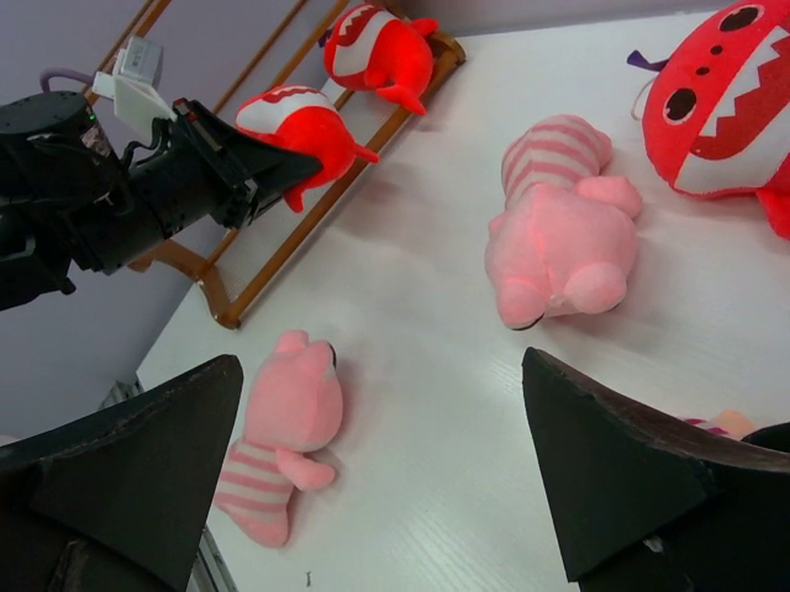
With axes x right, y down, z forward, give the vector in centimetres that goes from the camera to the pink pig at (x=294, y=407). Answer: (-9.3, 9.7, 44.0)
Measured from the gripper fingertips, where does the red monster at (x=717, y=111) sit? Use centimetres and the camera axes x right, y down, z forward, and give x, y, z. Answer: (20.4, -13.6, 15.0)
